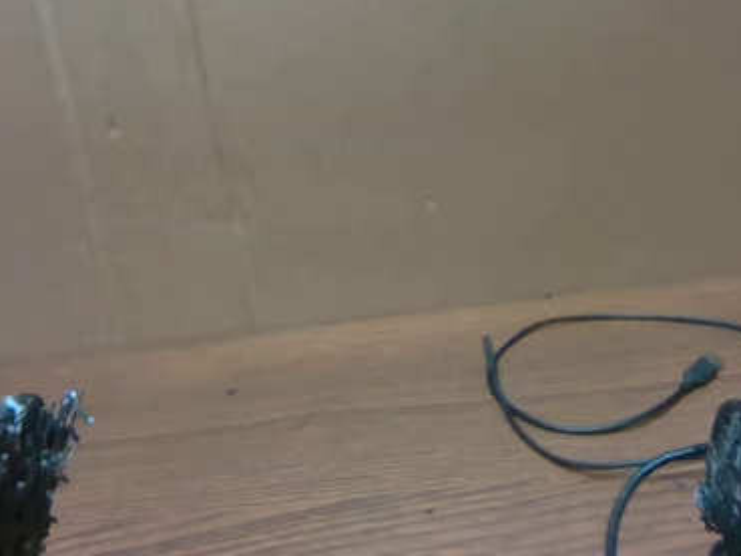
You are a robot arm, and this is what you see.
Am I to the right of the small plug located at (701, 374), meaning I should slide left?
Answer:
Nope.
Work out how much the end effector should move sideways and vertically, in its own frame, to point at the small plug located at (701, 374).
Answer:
Right: 21.9cm; down: 24.2cm.
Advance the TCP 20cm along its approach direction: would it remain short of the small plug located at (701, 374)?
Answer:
Yep.
